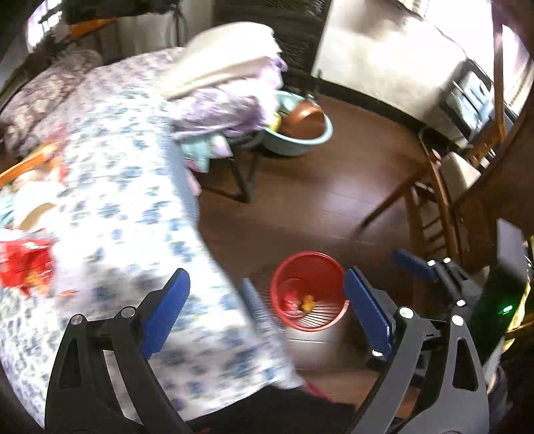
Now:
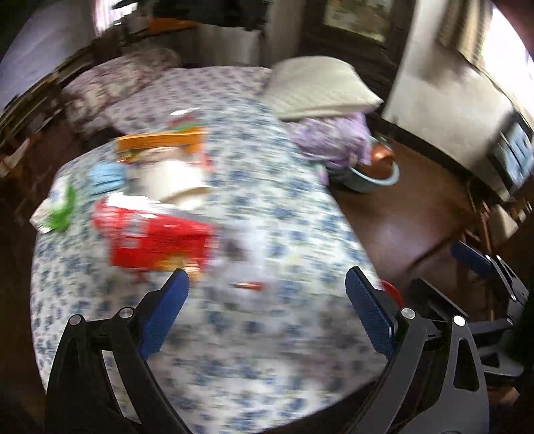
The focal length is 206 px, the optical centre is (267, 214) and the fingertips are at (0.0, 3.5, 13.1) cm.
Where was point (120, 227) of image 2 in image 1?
out of view
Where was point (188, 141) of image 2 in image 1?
[40, 161]
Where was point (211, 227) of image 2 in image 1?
[47, 241]
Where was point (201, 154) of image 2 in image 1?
[59, 167]
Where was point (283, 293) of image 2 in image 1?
[95, 300]
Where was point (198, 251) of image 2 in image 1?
[43, 264]
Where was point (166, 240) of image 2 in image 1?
[20, 260]
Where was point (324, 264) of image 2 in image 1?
[141, 264]
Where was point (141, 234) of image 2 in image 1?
[5, 259]
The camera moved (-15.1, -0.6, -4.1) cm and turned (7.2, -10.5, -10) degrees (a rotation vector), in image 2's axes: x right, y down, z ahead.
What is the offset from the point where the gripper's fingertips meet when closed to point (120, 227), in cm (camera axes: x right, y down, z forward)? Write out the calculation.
Same point in image 1: out of view, so can't triangulate
Depth ≈ 13.5 cm
Right of the camera ≈ -11.8 cm
Down from the camera ≈ 1.1 cm
Offset = (right, down, depth) - fingertips = (-11.8, 1.1, 13.5) - (0.0, 3.5, 13.1) = (-11.8, -2.4, 0.4) cm
Between the fingers? no
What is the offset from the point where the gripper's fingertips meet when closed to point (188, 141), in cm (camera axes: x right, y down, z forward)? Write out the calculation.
Same point in image 1: (40, 161)
Lens distortion: too large to triangulate
Depth ≈ 22.2 cm
Right of the camera ≈ -9.4 cm
Down from the camera ≈ -8.6 cm
Offset = (right, down, depth) - fingertips = (-9.4, -8.6, 22.2) - (0.0, 3.5, 13.1) = (-9.4, -12.1, 9.1) cm
Between the fingers? no
